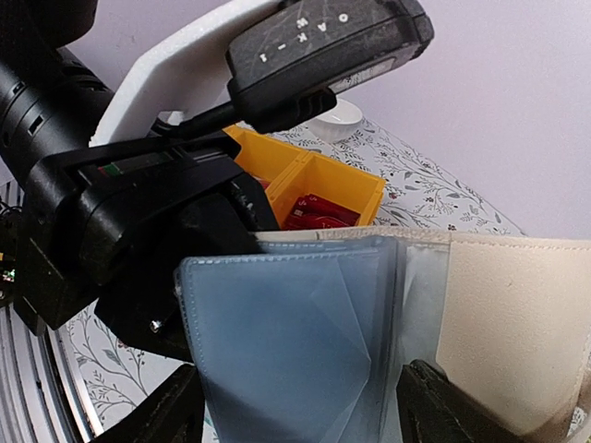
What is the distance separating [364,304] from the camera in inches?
3.31

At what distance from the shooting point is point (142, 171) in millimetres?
72

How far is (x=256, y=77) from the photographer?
6.7 centimetres

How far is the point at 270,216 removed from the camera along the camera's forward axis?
0.111 m

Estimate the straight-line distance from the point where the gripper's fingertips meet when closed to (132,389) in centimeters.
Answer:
28.0

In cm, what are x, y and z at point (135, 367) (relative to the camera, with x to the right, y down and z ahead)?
(-17.7, 16.1, 28.6)

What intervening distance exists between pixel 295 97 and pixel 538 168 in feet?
1.855

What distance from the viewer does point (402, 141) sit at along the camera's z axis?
661 millimetres

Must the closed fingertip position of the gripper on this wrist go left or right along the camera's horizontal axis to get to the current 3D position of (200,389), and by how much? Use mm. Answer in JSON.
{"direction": "left", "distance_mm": 32}

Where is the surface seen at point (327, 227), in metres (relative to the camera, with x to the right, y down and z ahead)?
(0.042, 0.010, 0.431)

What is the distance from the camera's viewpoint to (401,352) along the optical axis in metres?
0.092

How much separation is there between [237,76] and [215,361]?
78 millimetres

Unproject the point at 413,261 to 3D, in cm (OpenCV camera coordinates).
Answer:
(3.4, 1.2, 8.8)

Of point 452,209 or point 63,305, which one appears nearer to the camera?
point 63,305

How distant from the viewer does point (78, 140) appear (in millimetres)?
80

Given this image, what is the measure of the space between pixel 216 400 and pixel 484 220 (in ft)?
1.848

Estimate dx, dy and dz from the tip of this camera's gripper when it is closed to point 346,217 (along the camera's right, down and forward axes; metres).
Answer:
(0.069, -0.056, 0.351)

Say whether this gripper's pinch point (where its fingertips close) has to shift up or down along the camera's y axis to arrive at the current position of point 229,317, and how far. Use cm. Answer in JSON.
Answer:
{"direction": "up", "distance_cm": 2.6}

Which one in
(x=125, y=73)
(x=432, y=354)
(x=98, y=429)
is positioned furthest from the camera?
(x=125, y=73)

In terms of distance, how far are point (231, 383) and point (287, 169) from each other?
35.1cm

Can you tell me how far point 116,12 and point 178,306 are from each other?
1.982 ft

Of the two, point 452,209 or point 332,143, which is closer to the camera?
point 452,209

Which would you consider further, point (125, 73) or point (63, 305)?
point (125, 73)

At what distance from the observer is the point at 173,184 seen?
7.8cm

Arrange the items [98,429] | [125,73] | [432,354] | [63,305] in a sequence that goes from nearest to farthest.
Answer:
[63,305] → [432,354] → [98,429] → [125,73]

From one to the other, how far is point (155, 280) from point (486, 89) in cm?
59.4

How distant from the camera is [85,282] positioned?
6.5 centimetres
